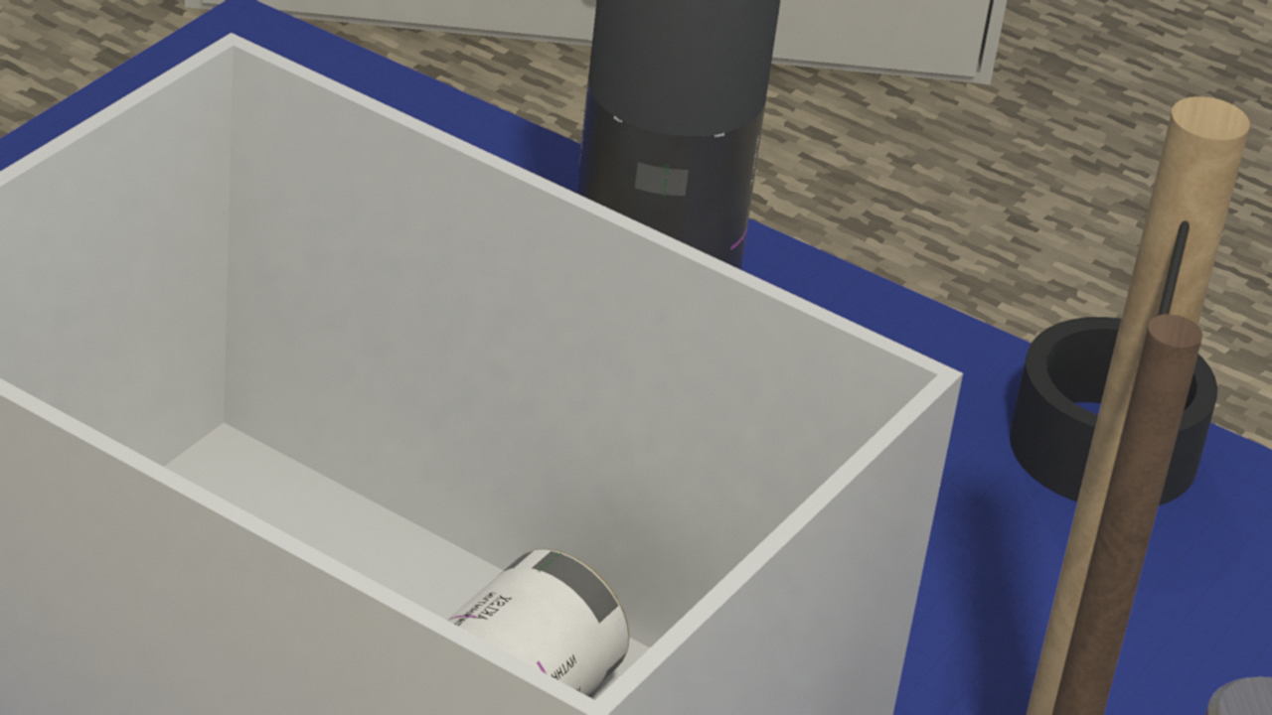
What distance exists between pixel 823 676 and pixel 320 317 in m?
0.326

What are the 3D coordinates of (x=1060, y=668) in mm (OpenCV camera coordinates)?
(174, 127, 1283)

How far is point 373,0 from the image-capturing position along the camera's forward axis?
301.5cm

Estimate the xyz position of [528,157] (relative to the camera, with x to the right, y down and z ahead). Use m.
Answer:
(-0.060, -0.112, 1.753)

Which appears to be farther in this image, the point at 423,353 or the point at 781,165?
the point at 781,165

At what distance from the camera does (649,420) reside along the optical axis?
4.486 feet

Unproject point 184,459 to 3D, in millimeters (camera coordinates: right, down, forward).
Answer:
(-218, 49, 1511)

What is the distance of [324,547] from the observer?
147.0 cm

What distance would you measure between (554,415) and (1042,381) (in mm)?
284

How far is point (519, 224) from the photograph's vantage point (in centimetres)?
135.6

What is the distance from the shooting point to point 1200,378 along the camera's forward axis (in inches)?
61.76

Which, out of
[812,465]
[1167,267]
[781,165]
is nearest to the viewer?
[1167,267]

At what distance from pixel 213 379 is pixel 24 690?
267 mm

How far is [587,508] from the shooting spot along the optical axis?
1416 mm

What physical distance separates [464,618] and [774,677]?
18.0 centimetres

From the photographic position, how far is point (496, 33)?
10.000 ft

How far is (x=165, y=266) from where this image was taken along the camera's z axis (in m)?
1.433

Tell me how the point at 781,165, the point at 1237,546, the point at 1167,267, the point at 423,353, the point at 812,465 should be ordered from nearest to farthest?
the point at 1167,267 < the point at 812,465 < the point at 423,353 < the point at 1237,546 < the point at 781,165

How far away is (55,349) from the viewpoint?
1.385 metres

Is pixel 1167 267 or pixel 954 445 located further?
pixel 954 445

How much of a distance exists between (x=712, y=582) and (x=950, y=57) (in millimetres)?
1714

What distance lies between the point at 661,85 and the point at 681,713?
42.6cm
